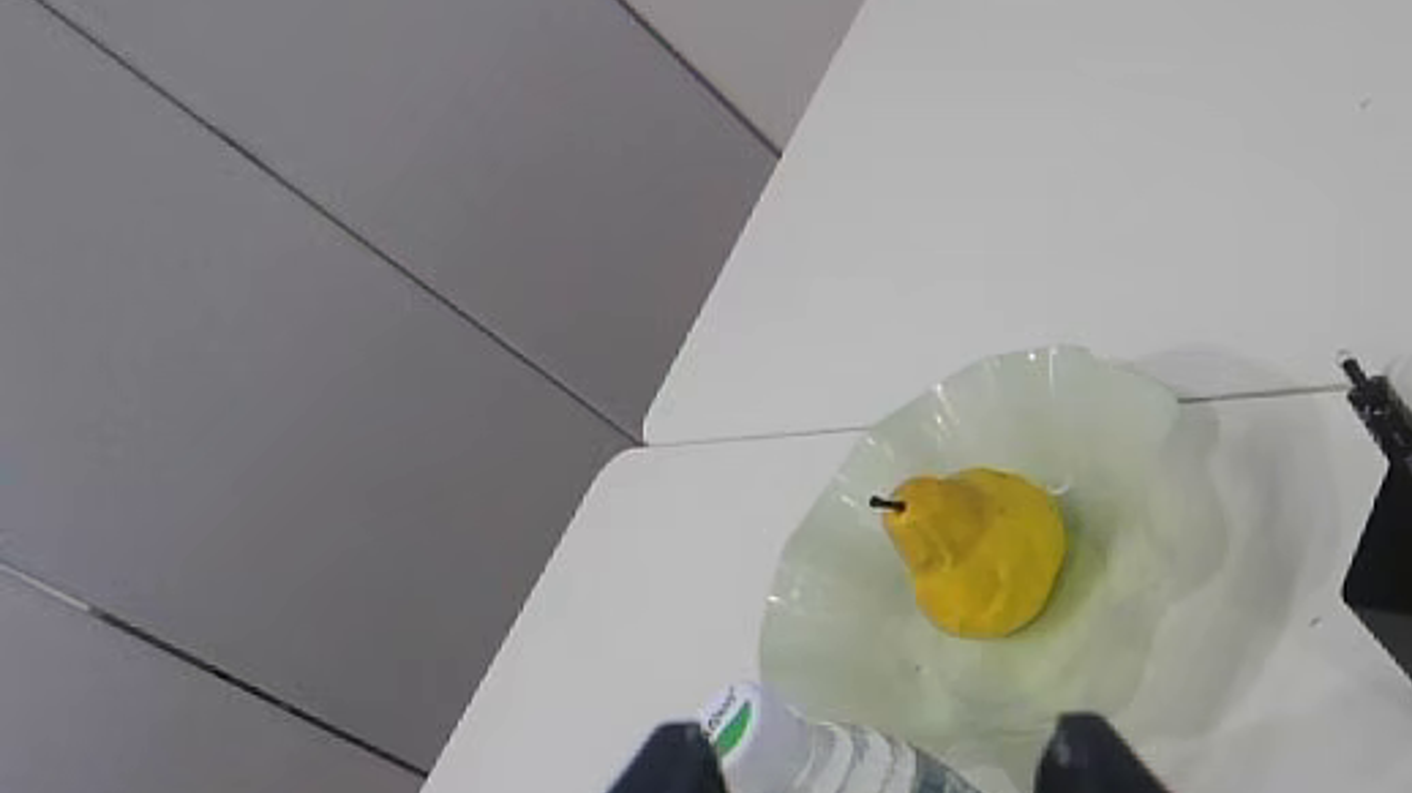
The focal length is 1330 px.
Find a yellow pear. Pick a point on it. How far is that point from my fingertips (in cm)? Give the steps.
Where the fingertips would meet: at (865, 757), depth ≈ 12.1 cm
Yellow pear: at (977, 535), depth ≈ 55.6 cm
Forward = object depth - fingertip depth = 55.6 - 12.1 = 43.5 cm
Right of the fingertips ≈ 4.2 cm
Down from the fingertips ≈ -0.1 cm
Distance = sqrt(forward^2 + right^2 + down^2) = sqrt(43.5^2 + 4.2^2 + (-0.1)^2) = 43.7 cm
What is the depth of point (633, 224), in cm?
154.8
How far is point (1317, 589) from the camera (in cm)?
50.5
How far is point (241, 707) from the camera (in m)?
1.23
